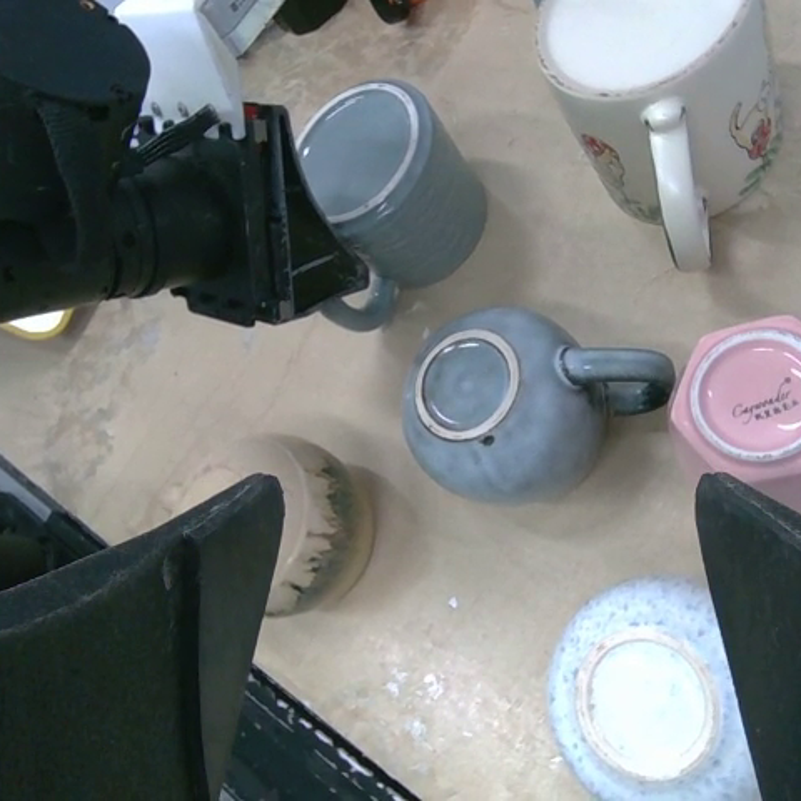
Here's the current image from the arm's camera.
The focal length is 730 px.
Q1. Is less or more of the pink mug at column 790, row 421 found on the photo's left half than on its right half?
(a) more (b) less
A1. (b) less

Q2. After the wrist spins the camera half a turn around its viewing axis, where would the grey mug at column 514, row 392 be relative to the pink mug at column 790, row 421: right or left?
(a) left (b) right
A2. (b) right

